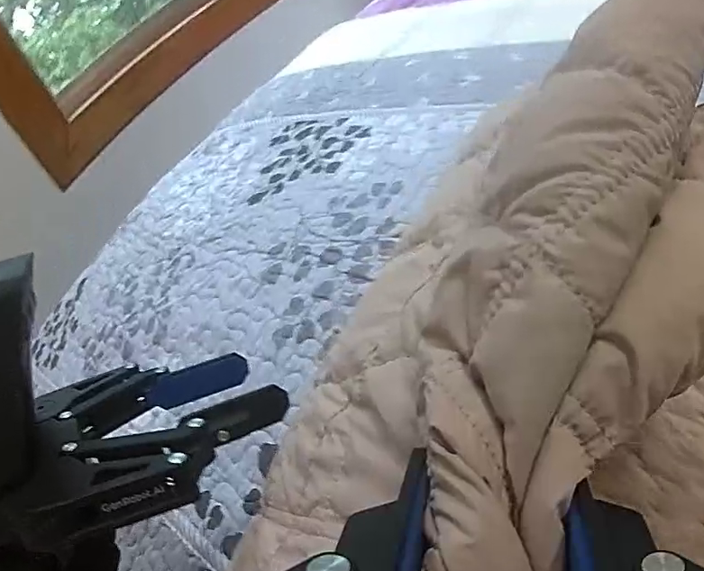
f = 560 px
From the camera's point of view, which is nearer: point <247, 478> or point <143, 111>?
point <247, 478>
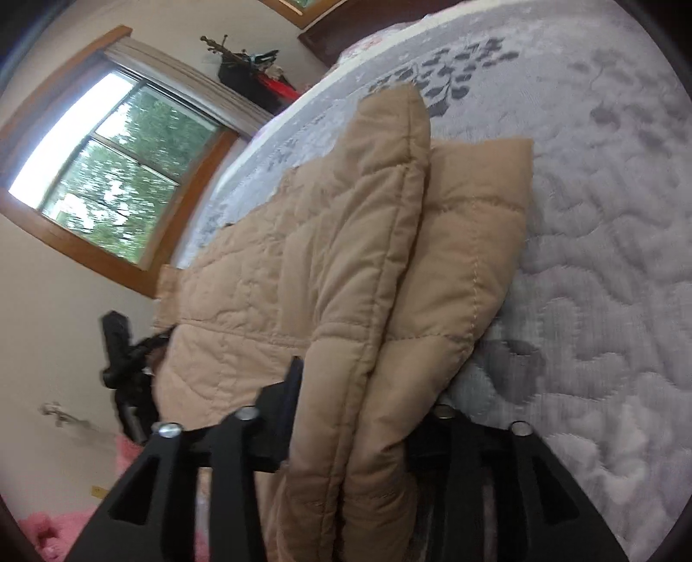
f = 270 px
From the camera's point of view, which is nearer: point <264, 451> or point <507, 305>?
point <264, 451>
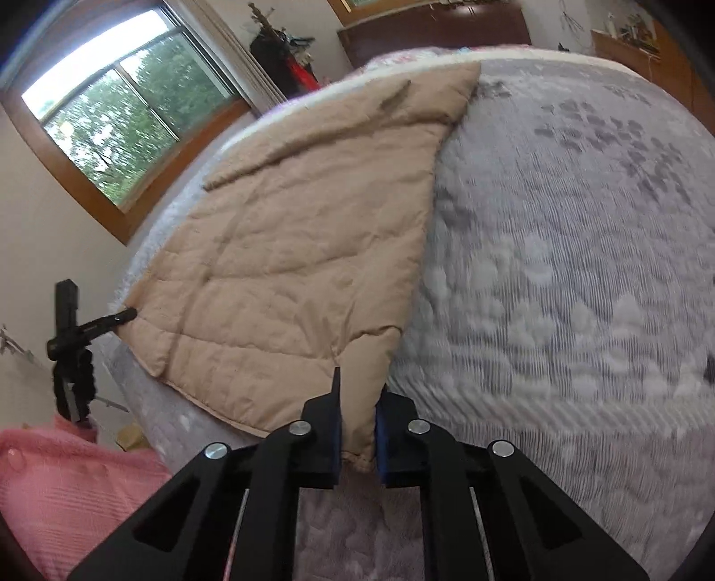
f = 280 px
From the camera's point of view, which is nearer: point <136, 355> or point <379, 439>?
point <379, 439>
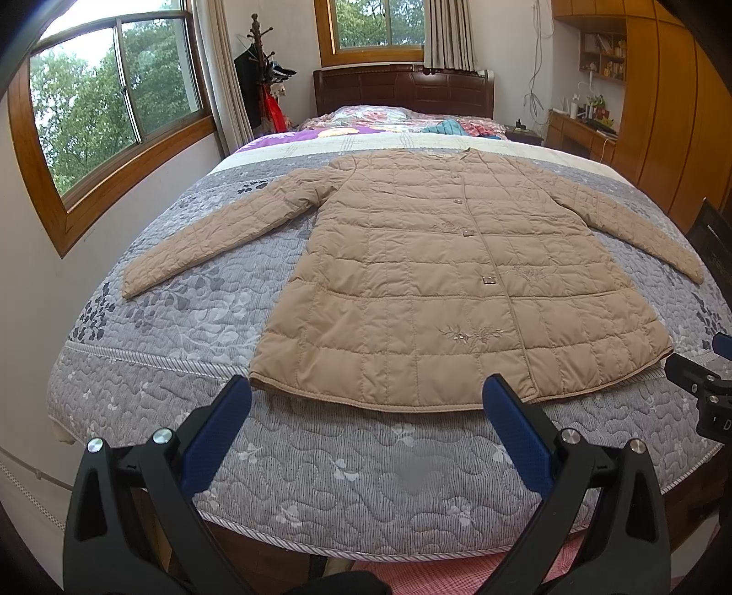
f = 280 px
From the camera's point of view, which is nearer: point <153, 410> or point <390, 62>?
point <153, 410>
